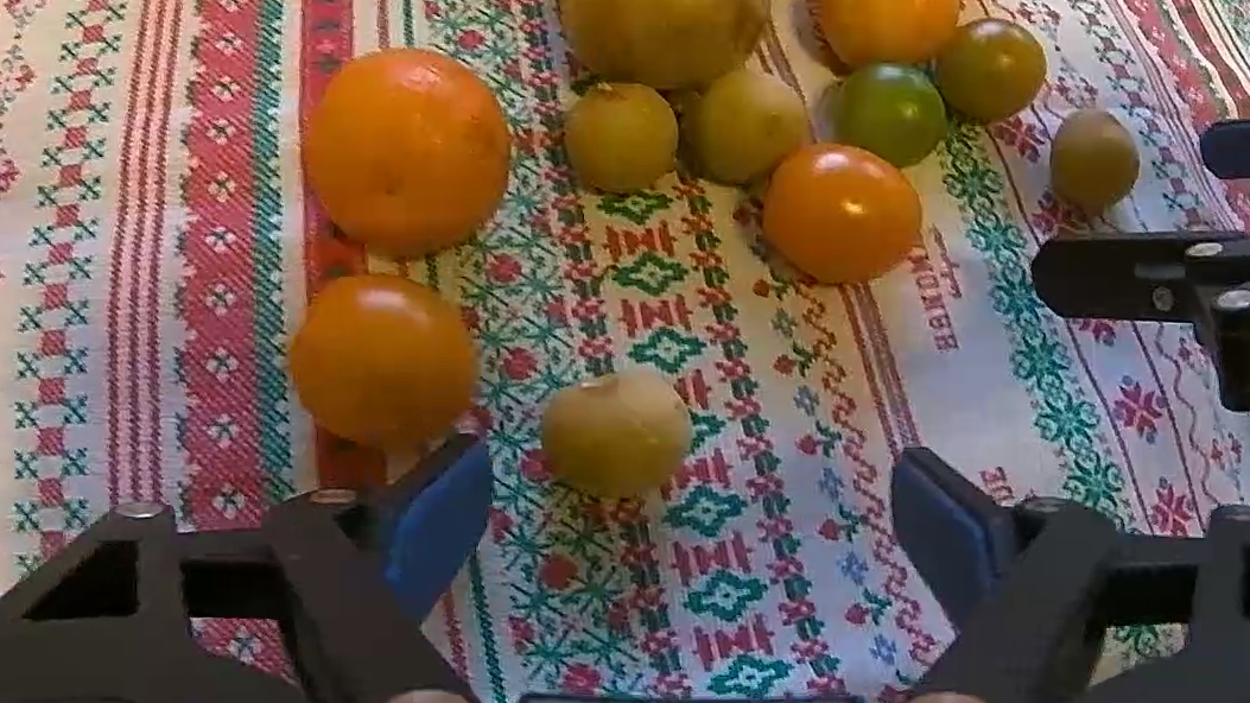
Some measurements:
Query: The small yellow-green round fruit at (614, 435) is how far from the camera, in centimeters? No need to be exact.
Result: It's 16 cm away.
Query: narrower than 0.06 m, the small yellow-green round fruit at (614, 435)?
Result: Yes
